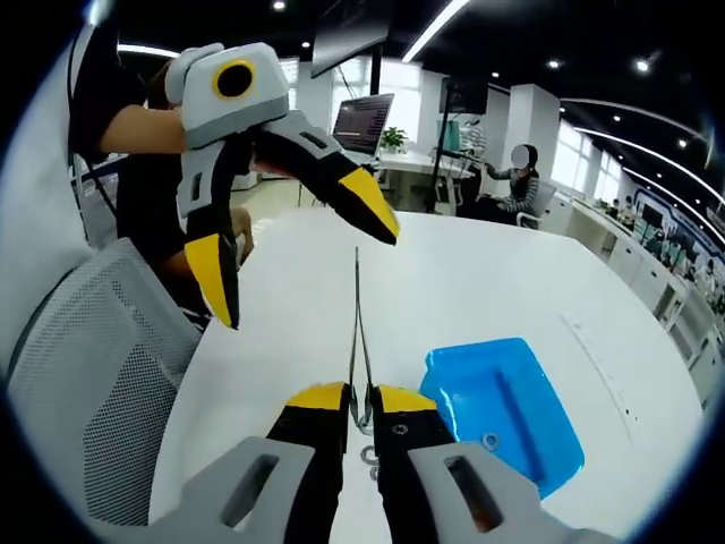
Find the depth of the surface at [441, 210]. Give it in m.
2.360
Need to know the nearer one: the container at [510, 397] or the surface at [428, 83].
container at [510, 397]
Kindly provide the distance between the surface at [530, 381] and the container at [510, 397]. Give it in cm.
3.3
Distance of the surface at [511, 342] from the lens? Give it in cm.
21.5
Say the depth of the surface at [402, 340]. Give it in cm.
28.0
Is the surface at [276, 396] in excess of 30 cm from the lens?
no
